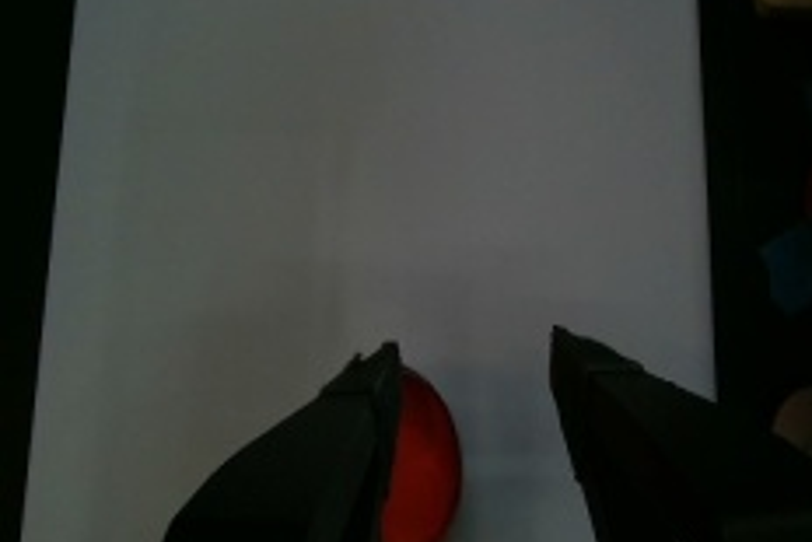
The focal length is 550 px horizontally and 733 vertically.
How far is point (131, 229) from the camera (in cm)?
22.9
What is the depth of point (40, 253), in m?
0.228
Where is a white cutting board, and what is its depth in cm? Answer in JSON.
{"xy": [386, 96], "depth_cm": 23.7}
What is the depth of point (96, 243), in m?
0.228
